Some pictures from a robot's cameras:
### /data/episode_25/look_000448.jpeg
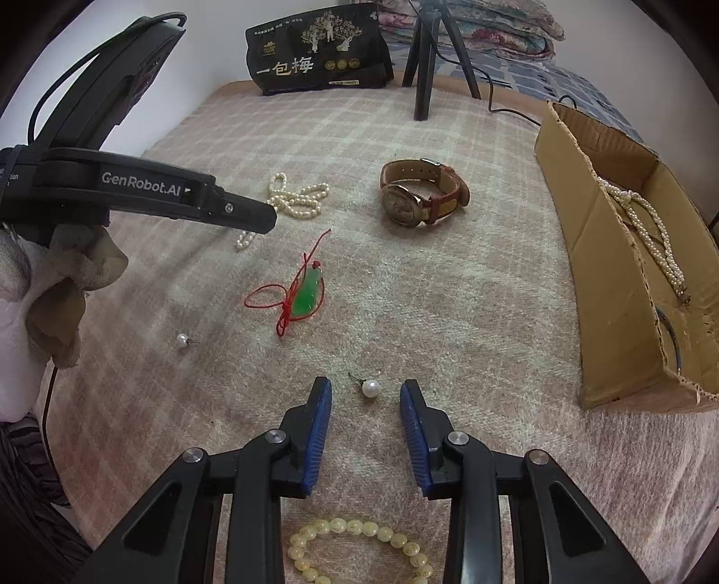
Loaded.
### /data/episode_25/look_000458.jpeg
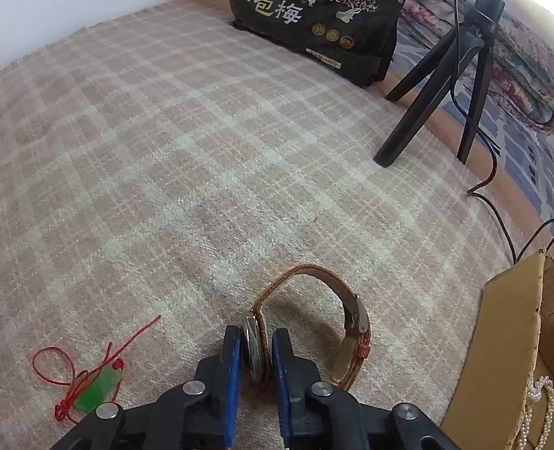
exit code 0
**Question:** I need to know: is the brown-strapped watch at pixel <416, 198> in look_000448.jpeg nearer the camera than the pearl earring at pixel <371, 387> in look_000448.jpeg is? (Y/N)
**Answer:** N

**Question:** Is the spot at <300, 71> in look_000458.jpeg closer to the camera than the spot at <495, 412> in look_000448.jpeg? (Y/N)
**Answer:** N

